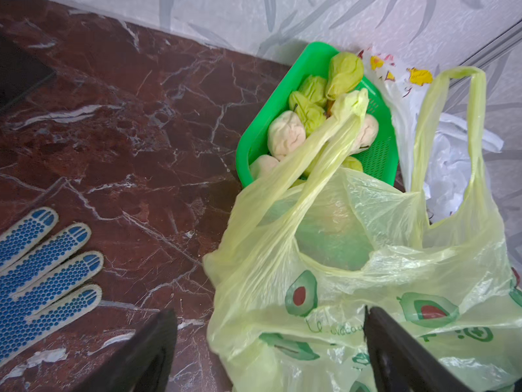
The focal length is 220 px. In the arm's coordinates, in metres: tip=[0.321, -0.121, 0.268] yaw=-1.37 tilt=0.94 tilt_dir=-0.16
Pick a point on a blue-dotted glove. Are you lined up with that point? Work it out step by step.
Blue-dotted glove: at (21, 300)
Spot straight below the gripper: (192, 300)
Gap right in the image: about -0.176 m
Gap up in the image: about 0.003 m
Image right, in the arm's axes = (cos(yaw), sin(yaw)) = (cos(-1.37), sin(-1.37)) = (0.199, -0.980)
Image up, in the arm's axes = (-sin(yaw), cos(yaw)) = (0.980, 0.199)
Move = gap right * image right + gap up * image up = -0.176 * (0.199, -0.980) + 0.003 * (0.980, 0.199) = (-0.032, 0.173) m
Goal = tip + move = (0.321, -0.121) + (-0.032, 0.173) = (0.289, 0.052) m
Length of the move = sqrt((-0.032)^2 + 0.173^2) = 0.176 m
Lined up (within 0.02 m)? 0.176 >= 0.02, so no
